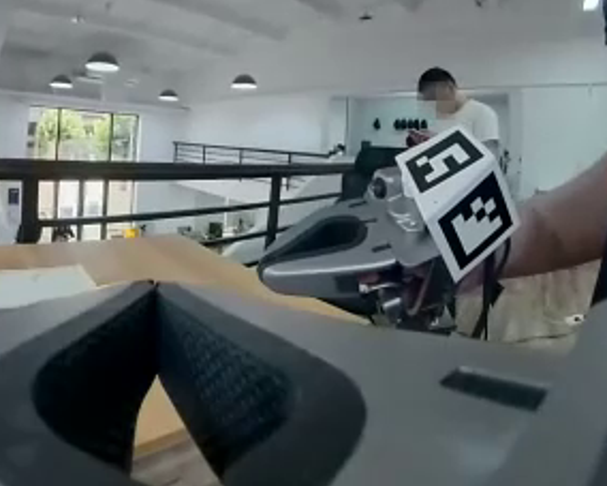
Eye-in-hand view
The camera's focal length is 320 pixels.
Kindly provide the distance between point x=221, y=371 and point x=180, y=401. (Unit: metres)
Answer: About 0.028 metres apart.
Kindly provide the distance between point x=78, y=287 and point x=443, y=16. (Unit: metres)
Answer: About 6.728 metres apart.
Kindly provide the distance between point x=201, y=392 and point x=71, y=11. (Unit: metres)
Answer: About 6.334 metres apart.
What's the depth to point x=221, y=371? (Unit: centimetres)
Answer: Close to 9.0 centimetres.
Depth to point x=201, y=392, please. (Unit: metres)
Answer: Maybe 0.097 metres.
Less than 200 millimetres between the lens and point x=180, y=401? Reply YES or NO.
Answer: YES.
